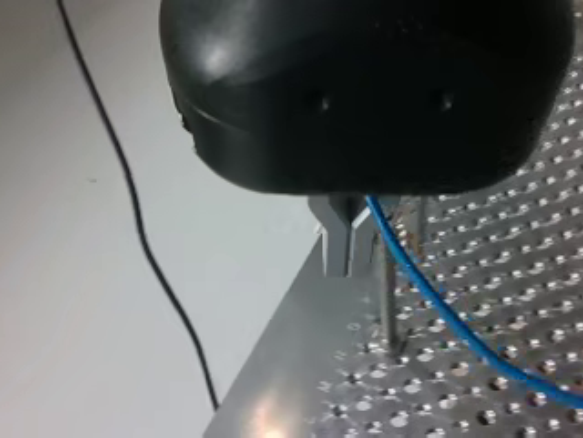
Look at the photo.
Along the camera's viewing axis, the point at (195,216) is 42.0 centimetres out.
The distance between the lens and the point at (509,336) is 30.8 centimetres.
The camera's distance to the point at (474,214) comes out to 36.1 centimetres.
